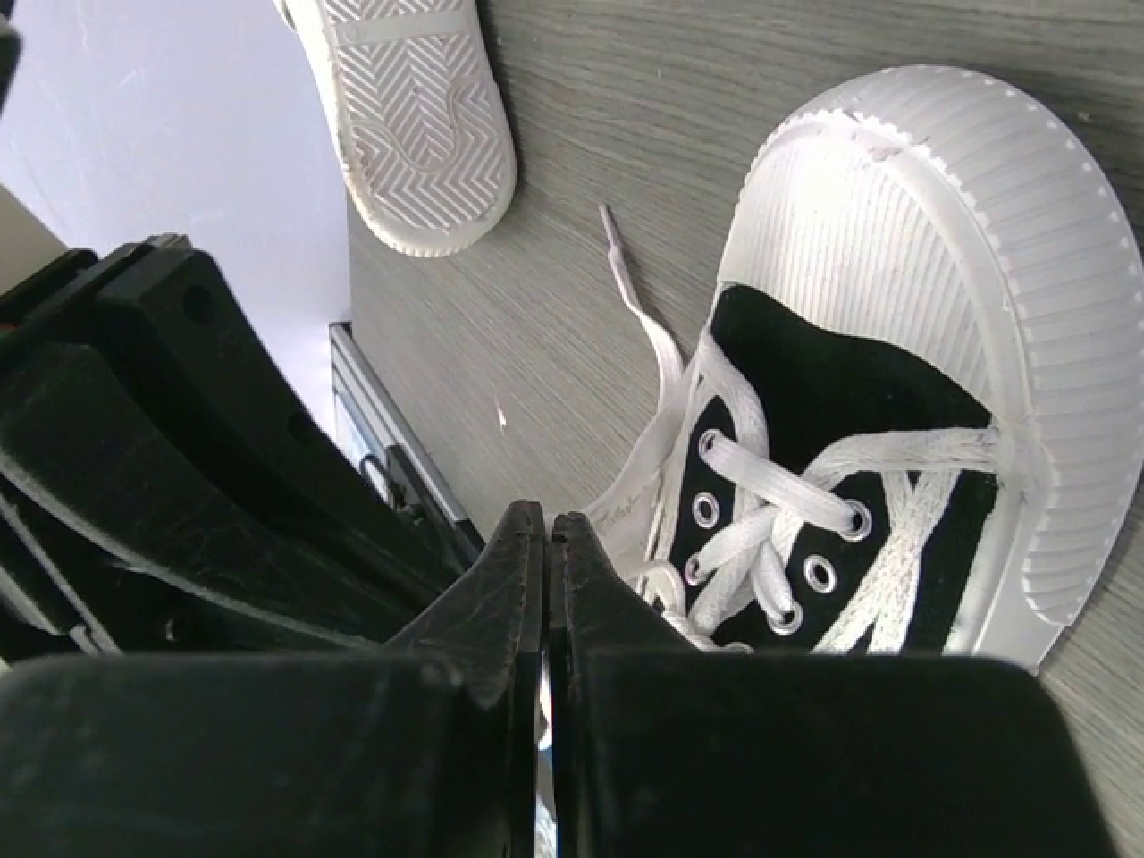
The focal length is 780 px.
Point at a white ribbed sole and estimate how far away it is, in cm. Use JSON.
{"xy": [958, 134], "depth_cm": 13.5}
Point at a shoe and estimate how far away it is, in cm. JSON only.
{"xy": [869, 492], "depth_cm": 15.5}
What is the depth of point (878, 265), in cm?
14.6
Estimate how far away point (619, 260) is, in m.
0.296
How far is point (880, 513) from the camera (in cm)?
15.3
